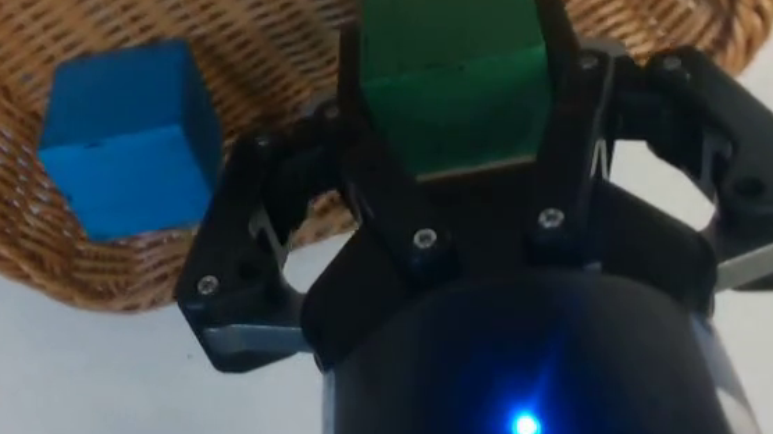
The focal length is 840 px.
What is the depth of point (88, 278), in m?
0.352
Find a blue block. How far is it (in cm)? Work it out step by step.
Pixel: (131, 143)
Edges: (113, 51), (146, 232)
Size in the image = √((146 − 113)² + (232 − 51)²) = 184 px
True size ≈ 6.8 cm
Depth = focal length × true size / size in the image = 840 × 6.8 / 184 = 31.0 cm
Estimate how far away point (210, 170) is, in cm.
30.8
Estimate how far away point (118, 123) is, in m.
0.286
